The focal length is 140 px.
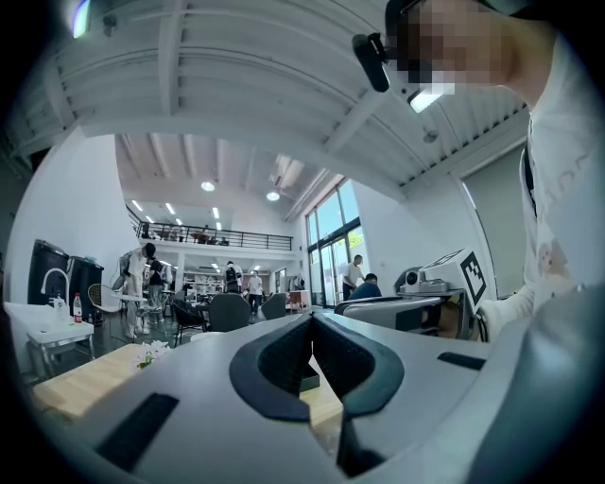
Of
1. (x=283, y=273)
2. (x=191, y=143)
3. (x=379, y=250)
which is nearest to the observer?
(x=379, y=250)

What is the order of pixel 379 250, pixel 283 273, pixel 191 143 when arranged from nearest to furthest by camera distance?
pixel 379 250 → pixel 191 143 → pixel 283 273

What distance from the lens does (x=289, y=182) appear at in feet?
19.91

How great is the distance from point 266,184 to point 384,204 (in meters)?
5.07

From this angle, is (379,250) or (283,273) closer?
(379,250)

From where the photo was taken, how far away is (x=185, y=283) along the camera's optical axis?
4.38 meters

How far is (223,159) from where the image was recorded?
4680mm

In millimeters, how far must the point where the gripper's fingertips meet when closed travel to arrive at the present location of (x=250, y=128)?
1840

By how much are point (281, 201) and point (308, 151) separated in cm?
587.8

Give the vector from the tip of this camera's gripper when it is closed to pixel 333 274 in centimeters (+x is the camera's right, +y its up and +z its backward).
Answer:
(108.0, -116.7, -518.7)

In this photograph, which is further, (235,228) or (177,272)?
(235,228)

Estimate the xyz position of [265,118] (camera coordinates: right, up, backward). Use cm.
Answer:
(-46.7, 147.2, -134.5)

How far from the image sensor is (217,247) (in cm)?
528.3

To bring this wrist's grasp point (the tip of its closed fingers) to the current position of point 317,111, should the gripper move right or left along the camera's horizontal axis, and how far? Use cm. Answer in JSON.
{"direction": "right", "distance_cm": 13.8}

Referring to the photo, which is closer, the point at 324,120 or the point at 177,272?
the point at 324,120

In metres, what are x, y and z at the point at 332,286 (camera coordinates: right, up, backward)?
(1.056, -1.695, -5.265)

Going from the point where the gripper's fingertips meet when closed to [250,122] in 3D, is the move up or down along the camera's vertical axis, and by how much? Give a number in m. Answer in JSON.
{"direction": "up", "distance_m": 1.398}

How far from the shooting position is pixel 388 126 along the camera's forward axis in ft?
4.70

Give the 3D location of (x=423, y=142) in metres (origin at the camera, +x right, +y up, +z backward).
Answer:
(1.867, 1.587, -1.582)

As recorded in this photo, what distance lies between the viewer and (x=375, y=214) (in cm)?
344.5

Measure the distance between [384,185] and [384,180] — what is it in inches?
5.75

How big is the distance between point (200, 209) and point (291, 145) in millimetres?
6215

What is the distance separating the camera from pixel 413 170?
221.1 cm

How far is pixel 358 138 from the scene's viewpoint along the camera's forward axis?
1.67 metres

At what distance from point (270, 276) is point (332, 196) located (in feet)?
15.06

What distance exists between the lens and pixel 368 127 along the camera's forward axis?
1.49 metres

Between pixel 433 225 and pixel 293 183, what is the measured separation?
17.965ft
